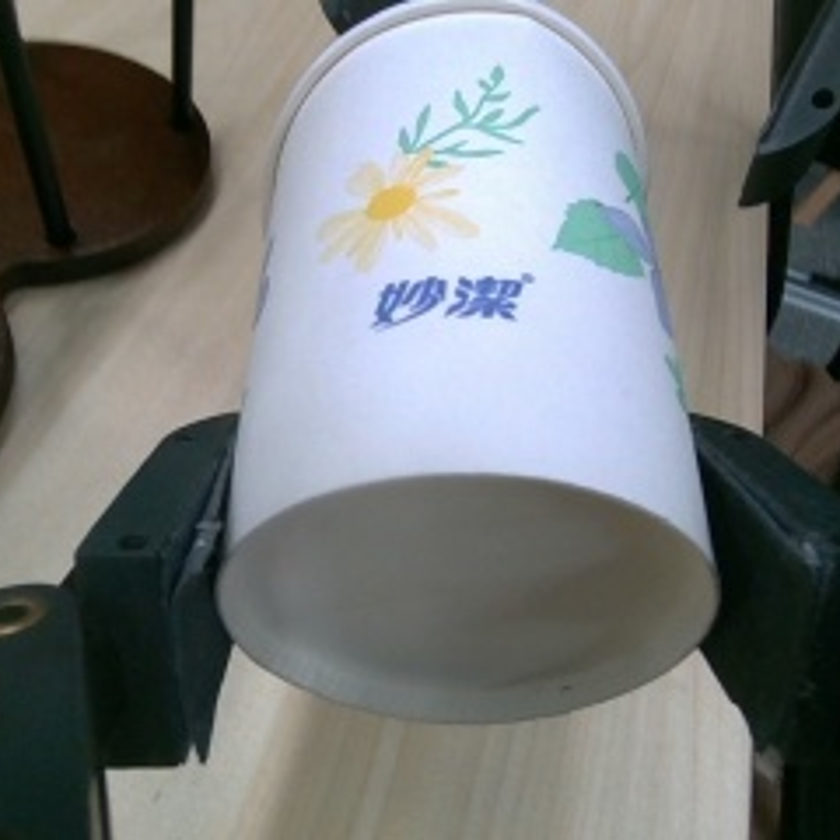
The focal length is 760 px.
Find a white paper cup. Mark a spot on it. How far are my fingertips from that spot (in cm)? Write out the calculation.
Where the fingertips would meet: pixel (447, 470), depth ≈ 11.4 cm
White paper cup: pixel (467, 582), depth ≈ 7.1 cm
Forward = object depth - fingertip depth = 7.1 - 11.4 = -4.3 cm
Right of the fingertips ≈ -0.2 cm
Down from the fingertips ≈ 0.8 cm
Total distance = sqrt(forward^2 + right^2 + down^2) = sqrt((-4.3)^2 + (-0.2)^2 + 0.8^2) = 4.4 cm
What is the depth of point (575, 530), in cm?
6.4
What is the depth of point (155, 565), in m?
0.064
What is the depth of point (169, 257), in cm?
23.3
